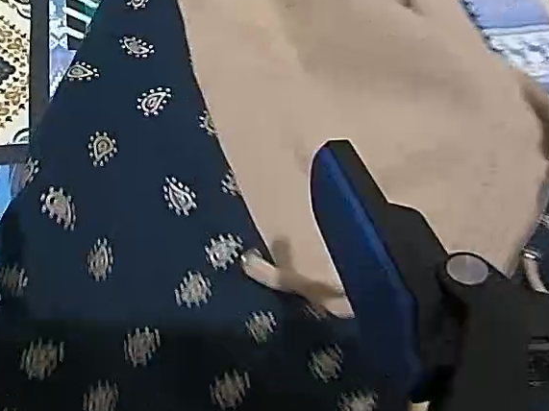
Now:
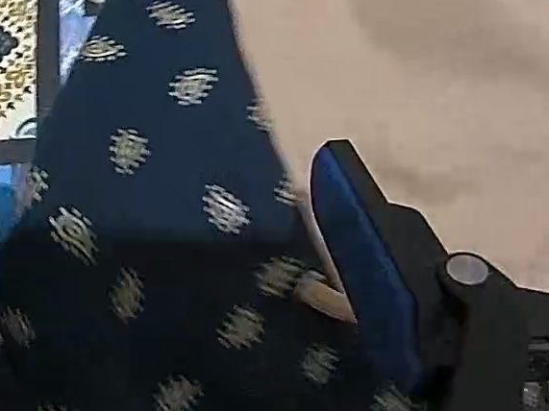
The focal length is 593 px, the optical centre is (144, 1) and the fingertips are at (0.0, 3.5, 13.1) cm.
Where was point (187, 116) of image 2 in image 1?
[149, 124]
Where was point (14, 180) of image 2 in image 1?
[11, 176]
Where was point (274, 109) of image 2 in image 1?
[221, 120]
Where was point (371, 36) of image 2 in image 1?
[311, 68]
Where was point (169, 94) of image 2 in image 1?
[137, 107]
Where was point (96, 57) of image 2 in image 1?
[76, 77]
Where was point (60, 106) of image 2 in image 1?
[49, 114]
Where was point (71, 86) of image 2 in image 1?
[56, 100]
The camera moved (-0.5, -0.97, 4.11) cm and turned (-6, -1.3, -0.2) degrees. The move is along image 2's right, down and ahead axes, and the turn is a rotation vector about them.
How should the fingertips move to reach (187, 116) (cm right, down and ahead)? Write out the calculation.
Same point in image 1: (149, 124)
Lens distortion: small
Without the rotation = (149, 124) rotated by (6, 1.3, 0.2) degrees = (162, 60)
Disparity in y = 60 - 116 = -56 px
Pixels from centre = 60 - 1 = 59 px
Depth = (focal length * move down - pixels from centre * move ahead) / disparity = (593 * (-0.97) - 59 * 4.11) / (-56) = (-575.21 - 242.49) / (-56) = -817.7 / (-56) = 14.6 cm
Right of the camera = (x - centre x) * depth / focal length = (187 - 144) * 14.6 / 593 = 1.1 cm
Down from the camera = (y - centre y) * depth / focal length = (116 - 1) * 14.6 / 593 = 2.8 cm
From the fingertips = (right, down, depth) - fingertips = (1.1, 2.8, 14.6) - (0.0, 3.5, 13.1) = (1.1, -0.7, 1.5) cm
Between the fingers? no
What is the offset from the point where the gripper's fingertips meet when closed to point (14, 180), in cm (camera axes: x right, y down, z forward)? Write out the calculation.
Same point in image 1: (11, 176)
Lens distortion: small
Without the rotation = (11, 176) rotated by (6, 1.3, 0.2) degrees = (28, 109)
Disparity in y = 109 - 180 = -71 px
Pixels from centre = 109 - 1 = 108 px
Depth = (focal length * move down - pixels from centre * move ahead) / disparity = (593 * (-0.97) - 108 * 4.11) / (-71) = (-575.21 - 443.88) / (-71) = -1019.09 / (-71) = 14.4 cm
Right of the camera ~ -3.3 cm
Down from the camera ~ 4.6 cm
From the fingertips = (right, down, depth) - fingertips = (-3.3, 4.6, 14.4) - (0.0, 3.5, 13.1) = (-3.3, 1.1, 1.3) cm
Between the fingers? maybe
